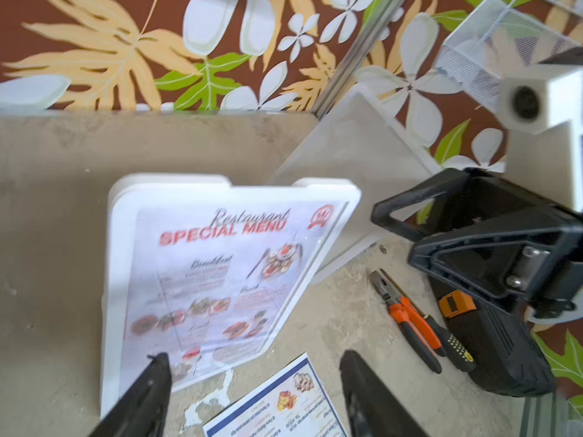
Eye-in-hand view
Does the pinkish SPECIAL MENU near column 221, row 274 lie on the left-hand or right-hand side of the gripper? Left
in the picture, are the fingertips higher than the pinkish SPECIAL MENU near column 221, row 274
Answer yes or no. No
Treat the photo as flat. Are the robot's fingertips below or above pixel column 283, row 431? Above
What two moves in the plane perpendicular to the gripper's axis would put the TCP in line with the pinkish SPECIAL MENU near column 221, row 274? Left 2.6cm, down 3.0cm
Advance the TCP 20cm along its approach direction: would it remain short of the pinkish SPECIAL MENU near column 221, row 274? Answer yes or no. No
